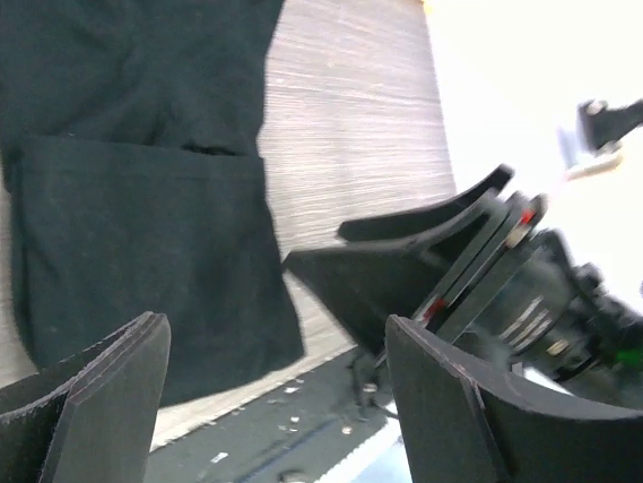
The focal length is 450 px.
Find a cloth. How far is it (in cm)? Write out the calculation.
Position in the image: (129, 101)
Edge pixels: (11, 206), (265, 191)
Size in pixels = √((265 - 11)² + (206 - 191)²) = 254 px
Real size ≈ 19.3 cm
Depth = focal length · real size / size in pixels = 450 · 19.3 / 254 = 34.2 cm
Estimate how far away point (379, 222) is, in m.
0.31
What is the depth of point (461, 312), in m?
0.21
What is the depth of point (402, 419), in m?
0.13
